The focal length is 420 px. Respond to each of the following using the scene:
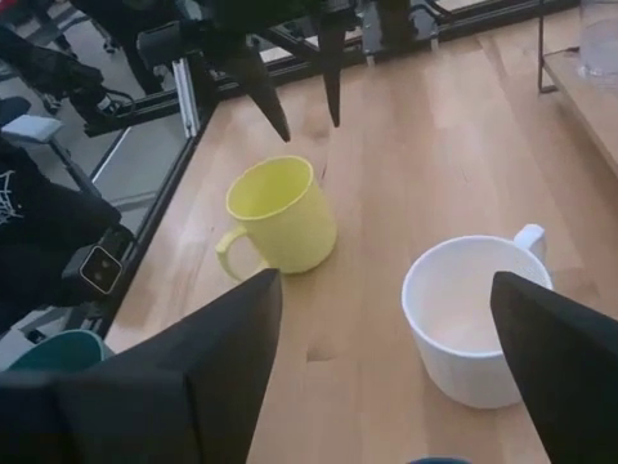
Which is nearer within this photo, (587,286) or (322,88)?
(587,286)

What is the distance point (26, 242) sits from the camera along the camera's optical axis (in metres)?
0.49

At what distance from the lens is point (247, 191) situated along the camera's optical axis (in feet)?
1.40

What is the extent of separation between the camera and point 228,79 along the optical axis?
78.7 centimetres

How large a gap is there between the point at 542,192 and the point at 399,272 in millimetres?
160

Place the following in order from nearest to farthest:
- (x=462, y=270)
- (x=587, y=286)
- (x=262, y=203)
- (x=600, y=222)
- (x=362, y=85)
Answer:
(x=462, y=270) < (x=587, y=286) < (x=600, y=222) < (x=262, y=203) < (x=362, y=85)

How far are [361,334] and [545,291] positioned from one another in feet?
0.89

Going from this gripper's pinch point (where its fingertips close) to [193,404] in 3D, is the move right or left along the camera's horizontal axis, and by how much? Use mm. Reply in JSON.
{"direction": "left", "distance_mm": 37}

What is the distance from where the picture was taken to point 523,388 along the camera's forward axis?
88 millimetres

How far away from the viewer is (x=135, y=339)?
17.36 inches

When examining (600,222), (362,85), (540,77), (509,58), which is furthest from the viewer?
(362,85)

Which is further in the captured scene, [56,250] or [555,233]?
[56,250]

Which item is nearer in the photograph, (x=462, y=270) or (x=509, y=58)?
(x=462, y=270)

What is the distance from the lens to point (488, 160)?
43.8cm

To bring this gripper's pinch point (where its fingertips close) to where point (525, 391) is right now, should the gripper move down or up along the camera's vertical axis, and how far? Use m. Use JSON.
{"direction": "down", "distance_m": 0.017}

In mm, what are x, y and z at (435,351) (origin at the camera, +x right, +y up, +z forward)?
(73, -68, 233)

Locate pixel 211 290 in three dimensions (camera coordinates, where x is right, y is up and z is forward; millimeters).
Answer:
(-101, -62, 452)

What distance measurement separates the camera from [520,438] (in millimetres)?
254

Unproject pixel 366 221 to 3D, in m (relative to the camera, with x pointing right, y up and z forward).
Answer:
(0.062, 0.012, 0.441)

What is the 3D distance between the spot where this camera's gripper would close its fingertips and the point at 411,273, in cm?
16.0

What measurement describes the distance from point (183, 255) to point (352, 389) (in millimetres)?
279

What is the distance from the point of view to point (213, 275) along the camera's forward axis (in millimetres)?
467

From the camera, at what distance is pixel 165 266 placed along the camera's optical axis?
0.51 m

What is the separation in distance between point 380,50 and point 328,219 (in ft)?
1.32

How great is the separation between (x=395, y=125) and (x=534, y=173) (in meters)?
0.20

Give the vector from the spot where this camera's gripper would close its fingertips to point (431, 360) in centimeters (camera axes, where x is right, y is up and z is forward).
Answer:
(5.6, -6.2, 14.4)

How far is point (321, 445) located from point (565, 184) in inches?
12.58
